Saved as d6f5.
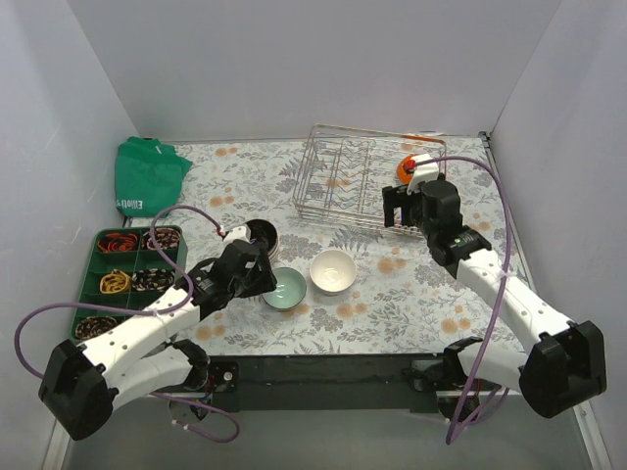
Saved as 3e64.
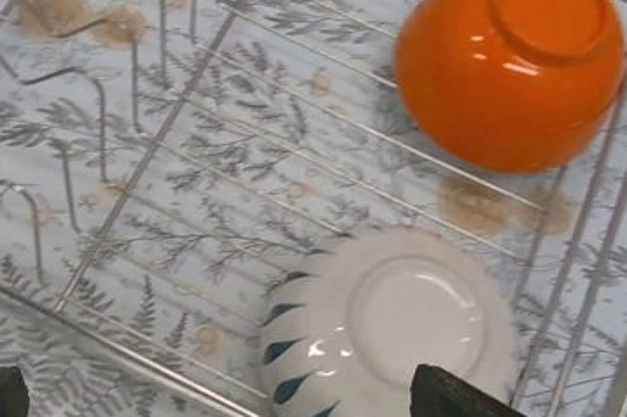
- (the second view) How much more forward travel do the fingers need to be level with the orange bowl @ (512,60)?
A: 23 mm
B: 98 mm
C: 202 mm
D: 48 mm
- C
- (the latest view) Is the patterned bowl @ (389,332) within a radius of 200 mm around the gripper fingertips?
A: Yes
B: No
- A
